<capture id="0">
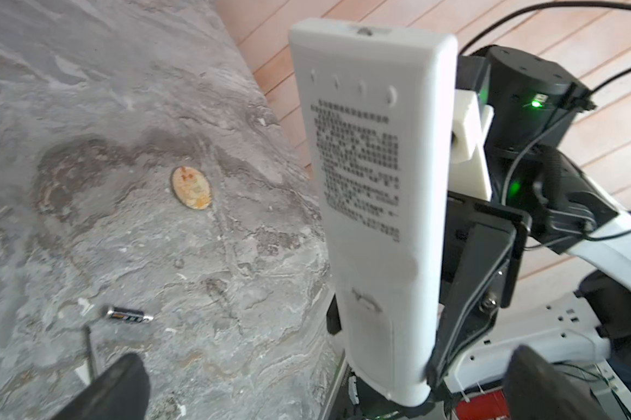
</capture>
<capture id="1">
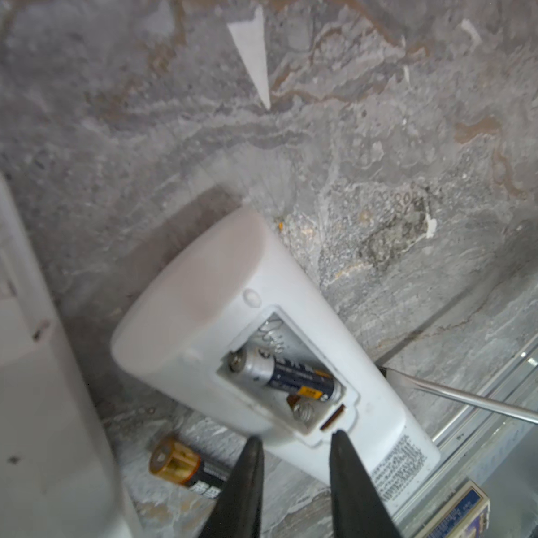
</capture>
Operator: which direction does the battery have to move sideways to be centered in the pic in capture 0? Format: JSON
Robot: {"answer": "right"}
